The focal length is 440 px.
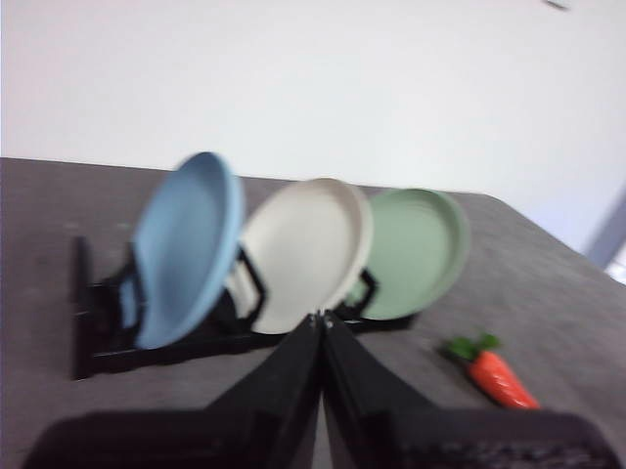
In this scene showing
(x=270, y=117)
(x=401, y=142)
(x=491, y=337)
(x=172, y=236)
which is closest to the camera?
(x=172, y=236)

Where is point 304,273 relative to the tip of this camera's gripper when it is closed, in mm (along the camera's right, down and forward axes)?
(-18, 17, 377)

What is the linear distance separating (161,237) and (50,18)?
388 mm

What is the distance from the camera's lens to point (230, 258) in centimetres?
37.7

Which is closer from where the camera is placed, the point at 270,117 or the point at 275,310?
the point at 275,310

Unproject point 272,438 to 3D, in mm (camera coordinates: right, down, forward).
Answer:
(-7, 31, 67)

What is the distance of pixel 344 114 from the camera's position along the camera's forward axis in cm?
91.3

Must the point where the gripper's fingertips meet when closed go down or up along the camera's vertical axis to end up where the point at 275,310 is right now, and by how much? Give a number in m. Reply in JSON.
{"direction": "down", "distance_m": 0.059}

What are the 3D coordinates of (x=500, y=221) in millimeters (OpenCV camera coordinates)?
(419, -32, 1037)

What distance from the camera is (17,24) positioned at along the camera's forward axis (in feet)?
1.992

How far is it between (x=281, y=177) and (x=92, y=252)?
0.447m

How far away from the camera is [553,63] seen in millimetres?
1073

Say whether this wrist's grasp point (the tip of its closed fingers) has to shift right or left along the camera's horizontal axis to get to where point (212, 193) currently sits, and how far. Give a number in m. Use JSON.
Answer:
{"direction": "left", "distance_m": 0.110}

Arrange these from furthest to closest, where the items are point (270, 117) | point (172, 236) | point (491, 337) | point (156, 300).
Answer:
1. point (270, 117)
2. point (491, 337)
3. point (172, 236)
4. point (156, 300)

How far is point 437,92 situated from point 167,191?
27.41 inches

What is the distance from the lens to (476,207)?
3.532 ft

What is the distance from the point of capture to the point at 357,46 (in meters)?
0.840

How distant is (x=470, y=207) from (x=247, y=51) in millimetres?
624

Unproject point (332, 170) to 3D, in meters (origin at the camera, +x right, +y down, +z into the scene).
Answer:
(0.026, -0.143, 0.978)

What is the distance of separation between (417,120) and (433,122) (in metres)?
0.049

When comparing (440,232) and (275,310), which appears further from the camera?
(440,232)

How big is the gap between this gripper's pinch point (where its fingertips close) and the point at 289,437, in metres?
0.053

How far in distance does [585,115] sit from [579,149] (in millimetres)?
114

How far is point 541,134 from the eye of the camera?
1.204 meters

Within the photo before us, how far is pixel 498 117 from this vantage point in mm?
1099

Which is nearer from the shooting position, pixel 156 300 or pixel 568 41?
pixel 156 300

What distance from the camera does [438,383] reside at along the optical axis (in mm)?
527
